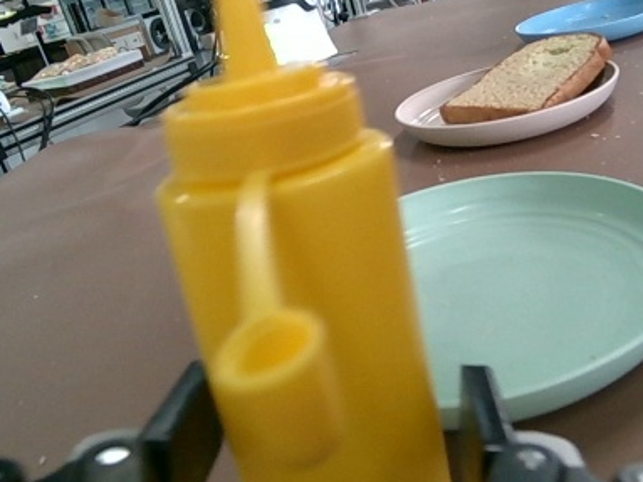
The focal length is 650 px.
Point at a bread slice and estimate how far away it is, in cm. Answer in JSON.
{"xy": [543, 76], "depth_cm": 56.9}
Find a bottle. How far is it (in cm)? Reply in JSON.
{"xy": [277, 193], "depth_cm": 11.0}
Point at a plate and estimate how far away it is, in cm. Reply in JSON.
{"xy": [554, 277], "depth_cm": 31.0}
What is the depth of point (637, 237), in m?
0.310
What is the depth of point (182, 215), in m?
0.113
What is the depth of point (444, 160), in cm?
51.8
